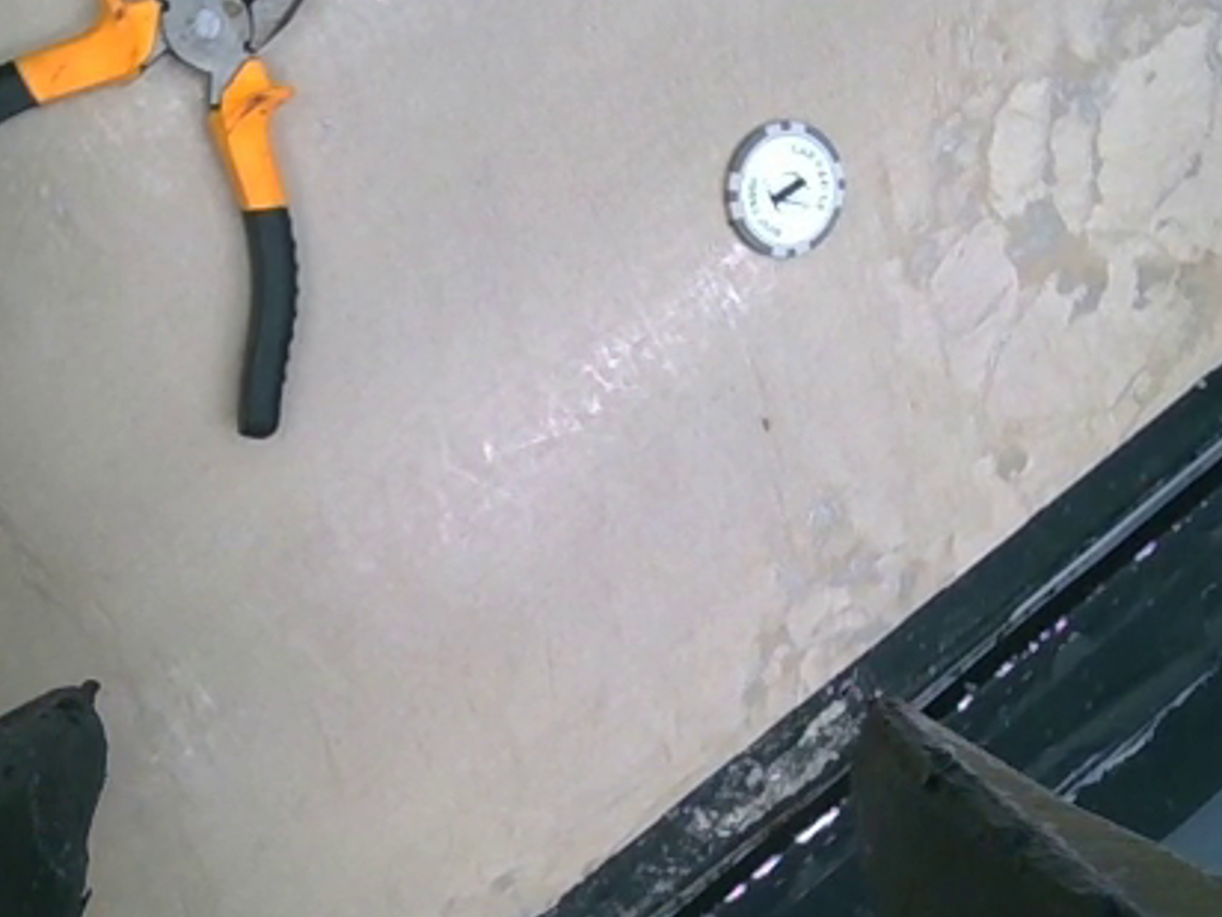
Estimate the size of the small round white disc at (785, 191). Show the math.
Physical size ~ 3.8 cm
Endpoints: (785, 126), (785, 256)
Size in the image = 256 - 126 = 130 px
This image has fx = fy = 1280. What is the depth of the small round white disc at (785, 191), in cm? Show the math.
Depth = focal length * physical size / size in the image = 1280 * 3.8 / 130 = 37.4 cm
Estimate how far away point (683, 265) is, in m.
0.38
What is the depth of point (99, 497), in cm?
33.7
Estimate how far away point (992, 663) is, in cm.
45.5
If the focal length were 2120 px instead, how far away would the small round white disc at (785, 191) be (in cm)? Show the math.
Depth = focal length * physical size / size in the image = 2120 * 3.8 / 130 = 62.0 cm
